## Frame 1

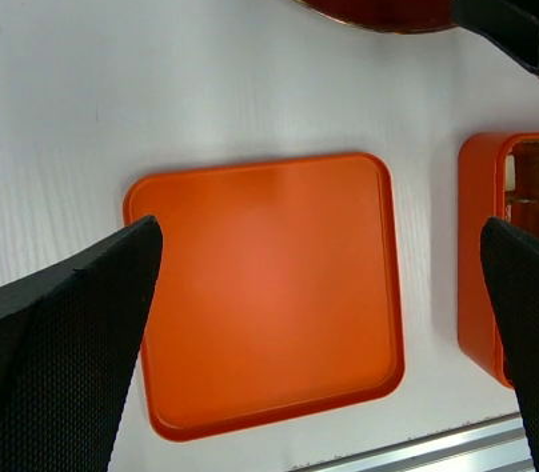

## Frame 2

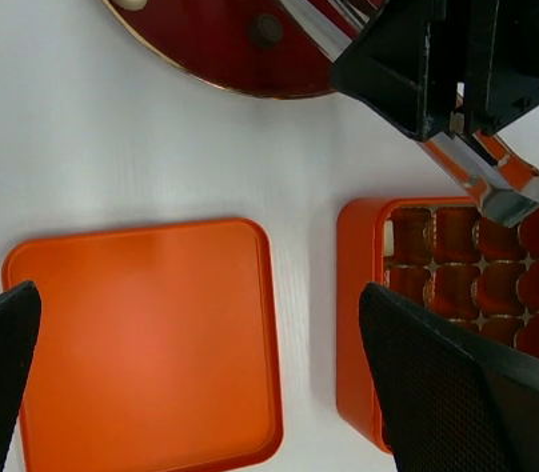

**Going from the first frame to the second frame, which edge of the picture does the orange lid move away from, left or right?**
right

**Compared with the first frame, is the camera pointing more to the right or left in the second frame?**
right

